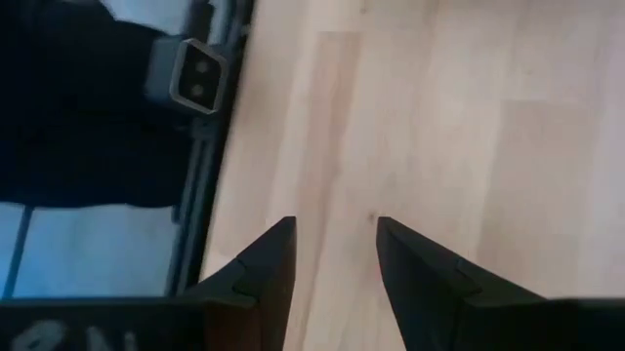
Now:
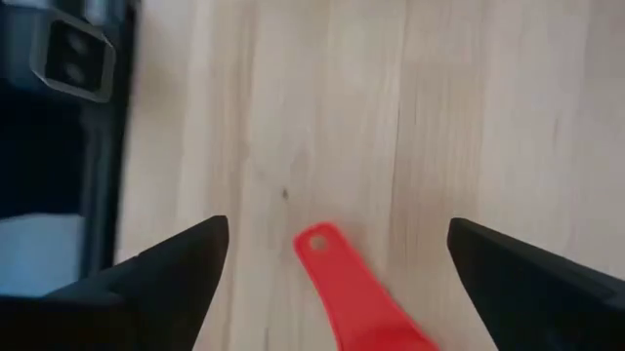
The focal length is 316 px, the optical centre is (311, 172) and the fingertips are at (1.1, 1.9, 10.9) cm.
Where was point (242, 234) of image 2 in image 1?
[327, 248]
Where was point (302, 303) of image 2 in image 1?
[379, 324]
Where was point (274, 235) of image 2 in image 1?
[359, 255]
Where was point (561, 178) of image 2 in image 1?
out of view
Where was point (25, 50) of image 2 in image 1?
[168, 75]
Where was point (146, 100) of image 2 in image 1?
[249, 112]
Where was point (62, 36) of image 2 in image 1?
[192, 60]
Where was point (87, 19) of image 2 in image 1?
[208, 42]
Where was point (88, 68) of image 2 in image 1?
[208, 88]
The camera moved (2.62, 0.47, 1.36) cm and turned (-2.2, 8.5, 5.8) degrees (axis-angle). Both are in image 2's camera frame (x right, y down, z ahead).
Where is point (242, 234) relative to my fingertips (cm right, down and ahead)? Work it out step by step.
Same point in image 1: (327, 248)
Lens distortion: small
Corrected for the turn = (327, 248) rotated by (2.2, -8.5, -5.8) degrees = (287, 236)
Parallax in x = 287 - 242 = 45 px
Pixels from centre = 287 - 311 = -24 px
Depth = (focal length * move right - pixels from centre * move ahead) / parallax = (316 * 2.62 - (-24) * 1.36) / 45 = (827.92 - (-32.64)) / 45 = 860.56 / 45 = 19.1 cm
Right of the camera = (x - centre x) * depth / focal length = (242 - 311) * 19.1 / 316 = -4.2 cm
Down from the camera = (y - centre y) * depth / focal length = (234 - 172) * 19.1 / 316 = 3.7 cm
From the fingertips = (right, down, depth) - fingertips = (-4.2, 3.7, 19.1) - (1.1, 1.9, 10.9) = (-5.3, 1.8, 8.2) cm
Between the fingers? no
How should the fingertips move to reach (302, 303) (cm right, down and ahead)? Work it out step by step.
Same point in image 1: (379, 324)
Lens distortion: small
Corrected for the turn = (379, 324) rotated by (2.2, -8.5, -5.8) degrees = (344, 301)
Parallax in x = 344 - 302 = 42 px
Pixels from centre = 344 - 311 = 33 px
Depth = (focal length * move right - pixels from centre * move ahead) / parallax = (316 * 2.62 - 33 * 1.36) / 42 = (827.92 - 44.88) / 42 = 783.04 / 42 = 18.6 cm
Right of the camera = (x - centre x) * depth / focal length = (302 - 311) * 18.6 / 316 = -0.5 cm
Down from the camera = (y - centre y) * depth / focal length = (303 - 172) * 18.6 / 316 = 7.7 cm
From the fingertips = (right, down, depth) - fingertips = (-0.5, 7.7, 18.6) - (1.1, 1.9, 10.9) = (-1.6, 5.8, 7.7) cm
Between the fingers? no
